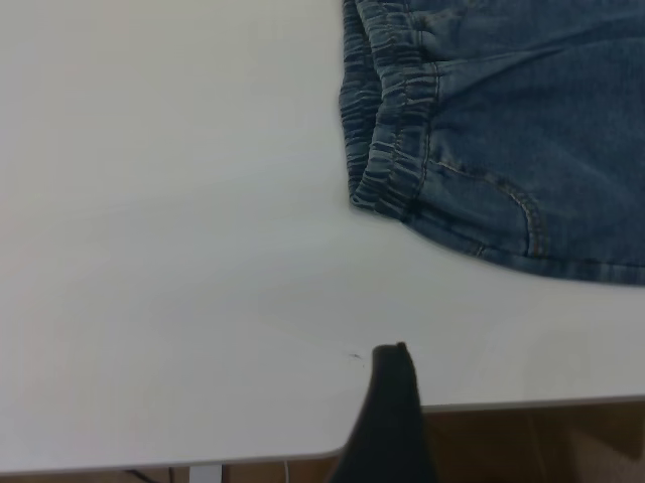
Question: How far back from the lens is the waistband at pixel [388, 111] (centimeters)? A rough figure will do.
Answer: Around 46 cm.

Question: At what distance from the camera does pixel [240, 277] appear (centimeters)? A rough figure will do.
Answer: It's 43 cm away.

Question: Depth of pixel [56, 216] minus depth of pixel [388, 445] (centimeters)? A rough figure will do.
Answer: It's 38 cm farther away.

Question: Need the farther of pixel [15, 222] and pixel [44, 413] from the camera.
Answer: It's pixel [15, 222].

